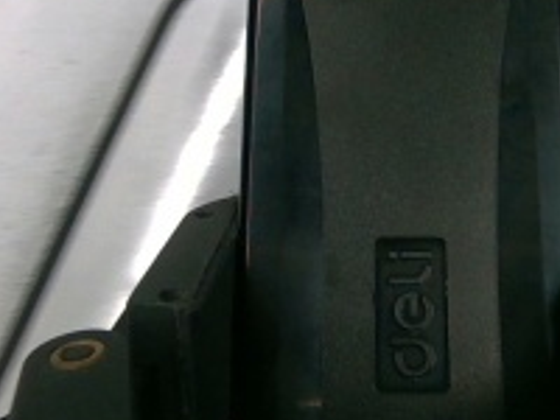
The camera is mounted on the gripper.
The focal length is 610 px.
Prompt: Next, the distance between the black rectangular case at pixel column 404, row 149 and pixel column 121, row 35. Give it in cm. Answer in a sentence.
Response: The straight-line distance between the black rectangular case at pixel column 404, row 149 and pixel column 121, row 35 is 8.3 centimeters.

Prompt: What is the depth value of the black rectangular case at pixel column 404, row 149 in cm? Answer in a sentence.
Response: Measured from the camera, the black rectangular case at pixel column 404, row 149 is 8.0 centimeters away.

Prompt: Compare pixel column 149, row 242 with pixel column 295, row 121: which one is closer to the camera? Answer in a sentence.
Response: Of pixel column 149, row 242 and pixel column 295, row 121, the camera is closer to pixel column 295, row 121.

Prompt: Please tell me the depth of pixel column 337, row 205 as seen from the camera. Give it in cm. Answer in a sentence.
Response: The camera sees pixel column 337, row 205 at a depth of 8.0 centimeters.

Prompt: Which one is more distant from the lens: pixel column 488, row 337 or pixel column 121, row 35? Answer in a sentence.
Response: Of the pair pixel column 488, row 337 and pixel column 121, row 35, the one farther out is pixel column 121, row 35.

Prompt: Camera distance of pixel column 312, row 278 in cm? Tell me briefly.
Response: Pixel column 312, row 278 sits 7.8 centimeters from the camera.

